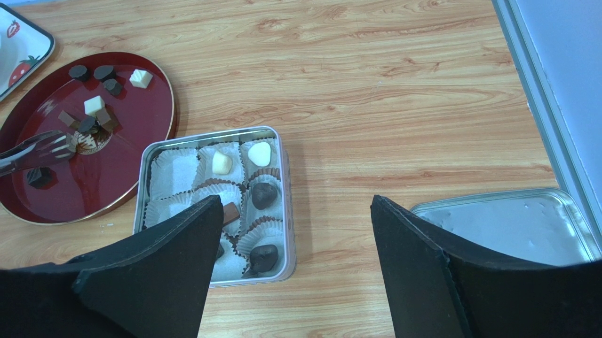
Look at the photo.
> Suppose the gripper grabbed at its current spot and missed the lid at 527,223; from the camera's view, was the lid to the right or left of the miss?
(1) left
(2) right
2
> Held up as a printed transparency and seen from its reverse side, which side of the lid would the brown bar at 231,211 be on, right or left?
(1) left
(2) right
2
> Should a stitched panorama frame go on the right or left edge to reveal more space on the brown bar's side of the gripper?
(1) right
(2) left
2
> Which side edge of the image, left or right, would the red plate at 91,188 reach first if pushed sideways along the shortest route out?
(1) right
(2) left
2
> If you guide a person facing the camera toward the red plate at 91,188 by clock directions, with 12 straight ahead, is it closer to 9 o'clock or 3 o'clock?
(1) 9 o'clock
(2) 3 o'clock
2
